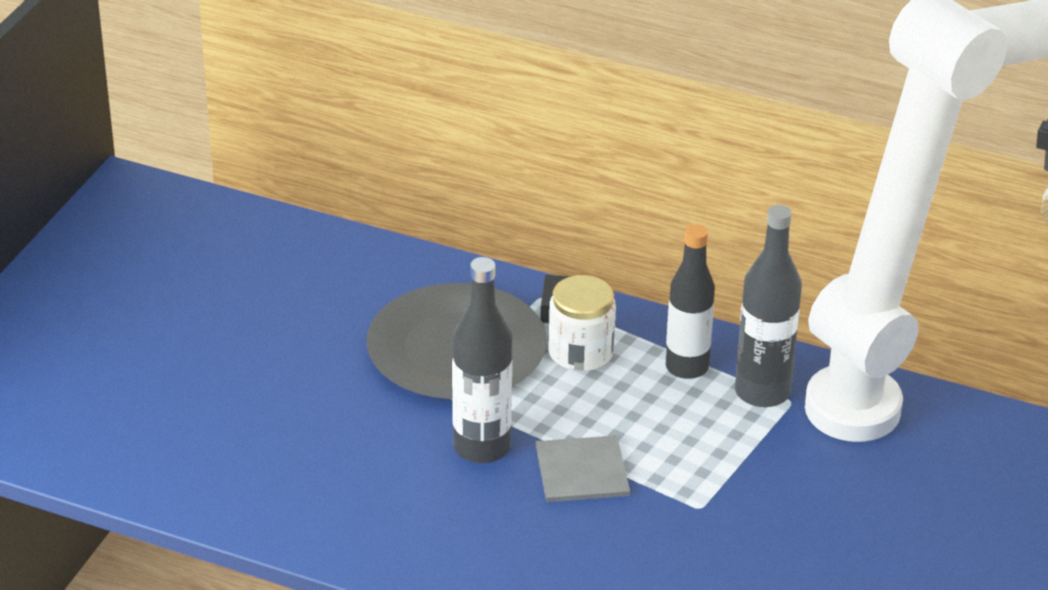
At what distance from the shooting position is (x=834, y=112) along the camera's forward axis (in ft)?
16.91

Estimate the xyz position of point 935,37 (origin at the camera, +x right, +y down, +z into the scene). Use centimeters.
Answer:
(49.6, -31.1, 307.6)

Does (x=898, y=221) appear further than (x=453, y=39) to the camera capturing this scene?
No

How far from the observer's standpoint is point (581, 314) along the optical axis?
3413mm

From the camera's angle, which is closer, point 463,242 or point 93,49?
point 93,49

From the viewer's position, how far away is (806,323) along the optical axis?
394.7 centimetres

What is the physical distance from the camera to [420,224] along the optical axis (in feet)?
13.60

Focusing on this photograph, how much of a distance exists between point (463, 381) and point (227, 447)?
339 millimetres

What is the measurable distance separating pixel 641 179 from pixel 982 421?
0.74 meters

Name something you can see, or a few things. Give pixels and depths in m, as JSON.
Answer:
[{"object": "bottle", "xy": [691, 309], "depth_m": 3.392}]

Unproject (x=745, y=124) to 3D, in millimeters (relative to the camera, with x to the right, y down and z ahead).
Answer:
(327, -252, 3768)

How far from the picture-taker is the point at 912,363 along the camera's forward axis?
3.91 m

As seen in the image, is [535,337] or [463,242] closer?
[535,337]

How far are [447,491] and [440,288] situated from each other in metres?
0.40

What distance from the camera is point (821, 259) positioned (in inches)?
152.03

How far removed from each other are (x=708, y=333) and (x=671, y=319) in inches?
2.19

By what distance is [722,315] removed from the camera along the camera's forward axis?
4.00 m

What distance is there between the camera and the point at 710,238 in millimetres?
3923
